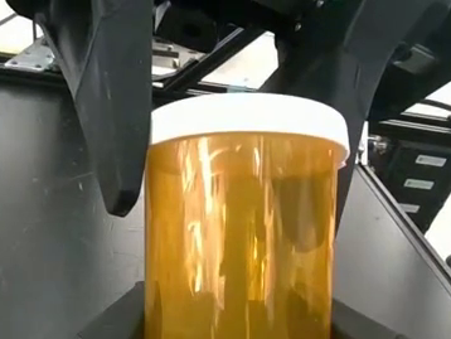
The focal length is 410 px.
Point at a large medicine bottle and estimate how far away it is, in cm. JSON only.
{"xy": [241, 269], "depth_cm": 7.3}
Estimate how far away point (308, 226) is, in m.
0.075
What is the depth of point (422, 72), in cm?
14.8
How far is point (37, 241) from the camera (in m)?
0.290
